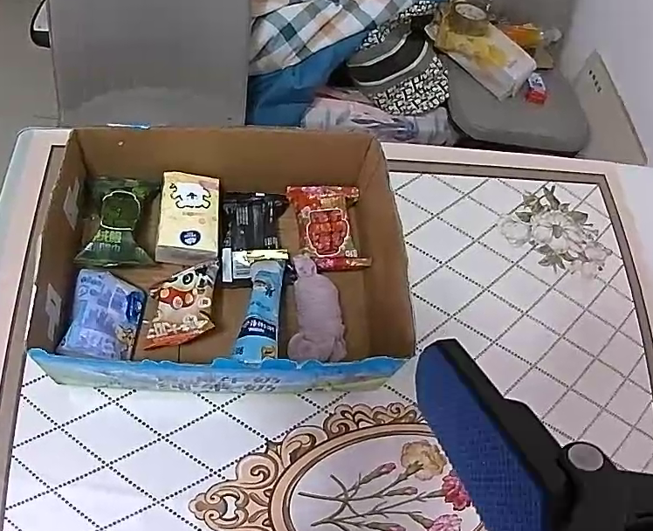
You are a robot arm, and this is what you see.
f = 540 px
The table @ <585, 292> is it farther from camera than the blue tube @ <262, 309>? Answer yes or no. Yes
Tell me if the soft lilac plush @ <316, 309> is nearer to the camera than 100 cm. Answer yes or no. Yes
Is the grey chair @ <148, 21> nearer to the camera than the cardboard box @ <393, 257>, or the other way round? The cardboard box
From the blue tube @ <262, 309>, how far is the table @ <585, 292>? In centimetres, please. 45.1 cm
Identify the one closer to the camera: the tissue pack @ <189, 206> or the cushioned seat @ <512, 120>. The tissue pack
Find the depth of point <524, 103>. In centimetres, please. 122.2 cm
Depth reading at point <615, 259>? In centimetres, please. 70.6 cm
